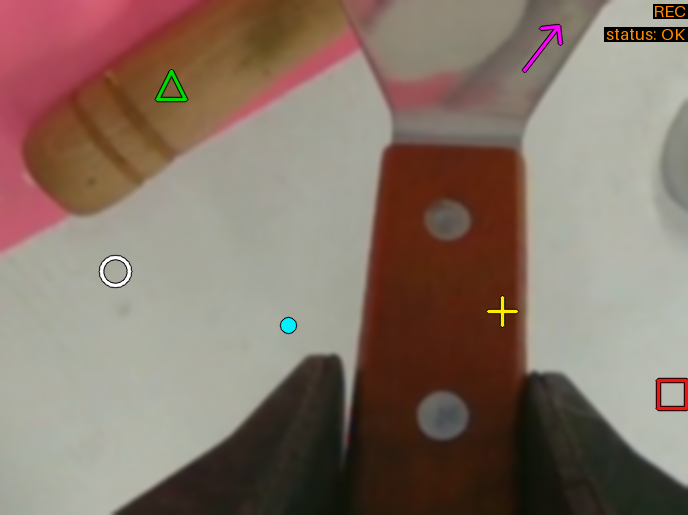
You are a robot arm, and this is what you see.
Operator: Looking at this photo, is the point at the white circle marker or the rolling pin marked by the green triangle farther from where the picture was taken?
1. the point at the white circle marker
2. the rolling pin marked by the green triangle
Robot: 1.
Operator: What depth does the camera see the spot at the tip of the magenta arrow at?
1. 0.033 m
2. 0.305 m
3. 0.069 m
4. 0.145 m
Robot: 4.
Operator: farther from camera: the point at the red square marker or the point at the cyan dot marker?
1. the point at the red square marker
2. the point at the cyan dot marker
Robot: 1.
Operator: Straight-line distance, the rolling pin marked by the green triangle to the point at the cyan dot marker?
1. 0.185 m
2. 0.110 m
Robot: 2.
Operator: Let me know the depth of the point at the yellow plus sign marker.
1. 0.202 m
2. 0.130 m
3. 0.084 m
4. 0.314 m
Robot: 2.
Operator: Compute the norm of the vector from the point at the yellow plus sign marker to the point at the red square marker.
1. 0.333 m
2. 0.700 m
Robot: 1.
